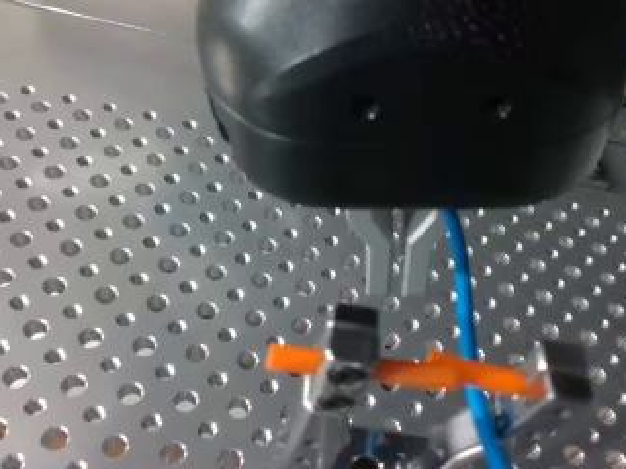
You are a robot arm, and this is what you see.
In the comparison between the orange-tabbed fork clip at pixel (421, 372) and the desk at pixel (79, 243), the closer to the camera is the orange-tabbed fork clip.
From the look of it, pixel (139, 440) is 215 mm from the camera.
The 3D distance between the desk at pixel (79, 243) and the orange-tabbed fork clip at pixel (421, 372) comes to 224 mm.
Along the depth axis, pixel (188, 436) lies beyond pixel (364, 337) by 153 mm.
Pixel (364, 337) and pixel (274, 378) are 180 mm apart.
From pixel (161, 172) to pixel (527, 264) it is 190 mm.
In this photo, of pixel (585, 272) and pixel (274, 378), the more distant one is pixel (585, 272).
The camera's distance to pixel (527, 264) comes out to 302 mm.
